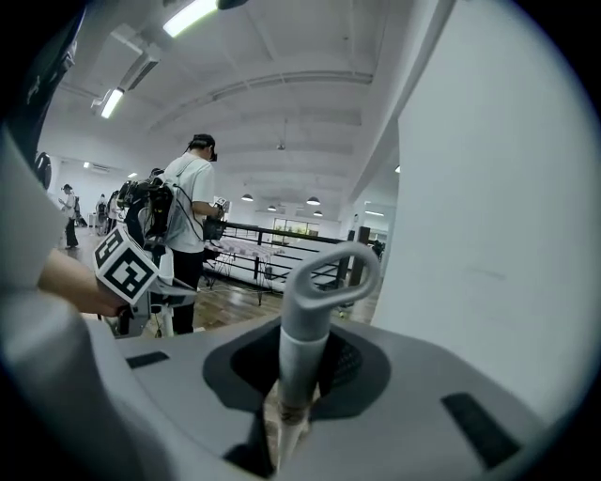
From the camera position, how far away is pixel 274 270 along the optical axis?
2.502 m

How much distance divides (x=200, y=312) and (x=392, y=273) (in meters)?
1.916

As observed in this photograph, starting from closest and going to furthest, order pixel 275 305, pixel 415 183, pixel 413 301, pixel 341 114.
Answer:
pixel 413 301 < pixel 415 183 < pixel 275 305 < pixel 341 114

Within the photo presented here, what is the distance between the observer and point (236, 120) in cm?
272.4

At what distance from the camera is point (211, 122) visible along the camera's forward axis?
8.920 feet

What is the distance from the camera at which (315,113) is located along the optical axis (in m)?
2.427

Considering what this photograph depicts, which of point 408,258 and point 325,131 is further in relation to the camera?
point 325,131

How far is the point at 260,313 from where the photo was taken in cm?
160.4

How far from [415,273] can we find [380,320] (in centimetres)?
43.2

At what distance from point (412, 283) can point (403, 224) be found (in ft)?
1.219

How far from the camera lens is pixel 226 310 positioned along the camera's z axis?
151.3 centimetres

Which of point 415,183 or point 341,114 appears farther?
point 341,114

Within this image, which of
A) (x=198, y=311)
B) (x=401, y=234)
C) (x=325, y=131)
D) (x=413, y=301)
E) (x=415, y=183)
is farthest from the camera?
(x=325, y=131)

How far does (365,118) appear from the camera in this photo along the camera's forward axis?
185.7 cm

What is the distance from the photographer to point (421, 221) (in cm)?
57.4

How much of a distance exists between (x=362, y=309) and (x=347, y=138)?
399.1cm

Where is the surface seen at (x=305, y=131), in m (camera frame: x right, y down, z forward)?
(0.132, -2.871, 3.164)

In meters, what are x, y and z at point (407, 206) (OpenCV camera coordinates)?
(0.643, -0.215, 0.726)

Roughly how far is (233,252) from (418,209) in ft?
6.082

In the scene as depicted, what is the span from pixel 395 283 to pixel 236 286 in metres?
2.281

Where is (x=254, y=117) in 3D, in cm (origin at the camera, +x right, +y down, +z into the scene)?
(-108.9, -295.9, 266.2)

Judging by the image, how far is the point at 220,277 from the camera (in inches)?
95.07

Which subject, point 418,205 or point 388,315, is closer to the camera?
point 418,205
